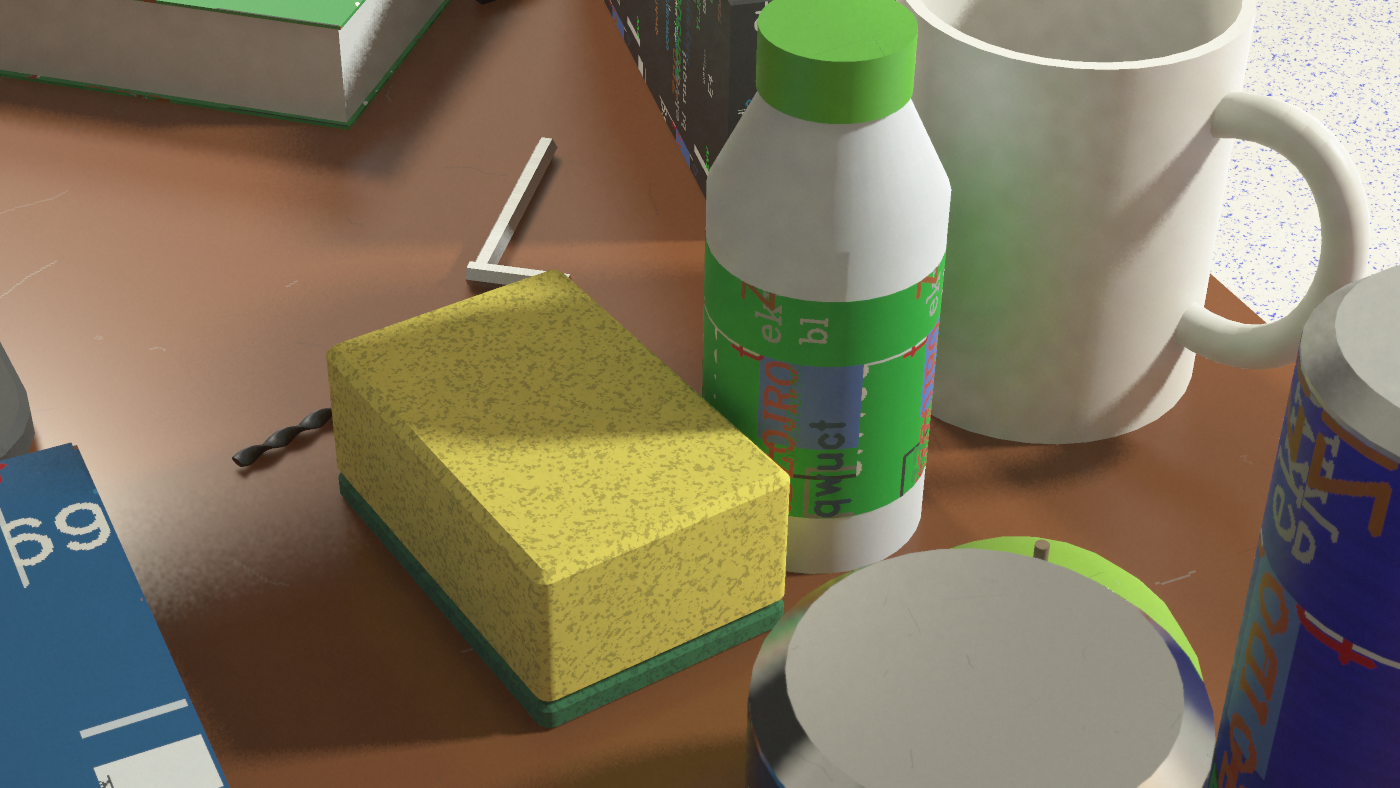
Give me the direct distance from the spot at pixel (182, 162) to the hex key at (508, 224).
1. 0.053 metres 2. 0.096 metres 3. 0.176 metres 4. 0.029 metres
2. 0.096 metres
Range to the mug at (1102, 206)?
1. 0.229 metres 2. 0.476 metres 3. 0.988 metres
2. 0.476 metres
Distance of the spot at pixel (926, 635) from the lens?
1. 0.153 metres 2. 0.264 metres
2. 0.264 metres
